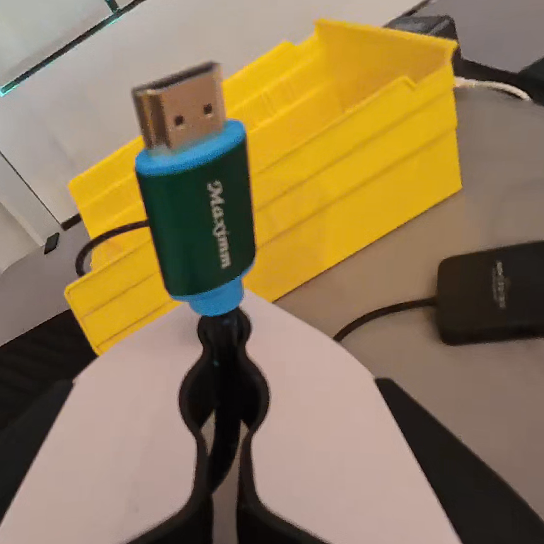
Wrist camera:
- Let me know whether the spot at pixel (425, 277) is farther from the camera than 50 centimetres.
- no
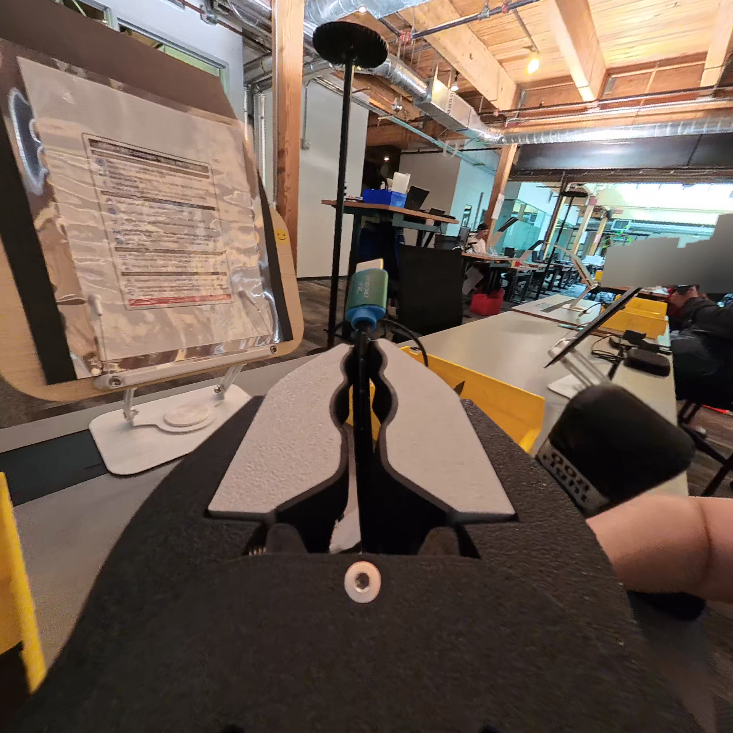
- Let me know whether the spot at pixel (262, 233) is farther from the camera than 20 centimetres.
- yes
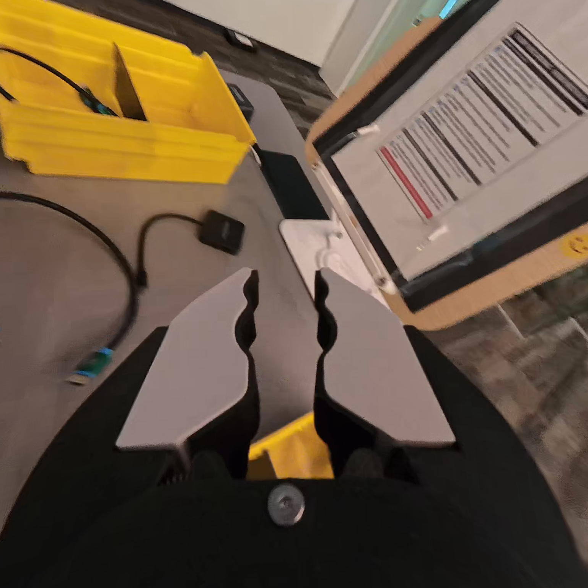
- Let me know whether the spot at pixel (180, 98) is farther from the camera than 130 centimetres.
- no
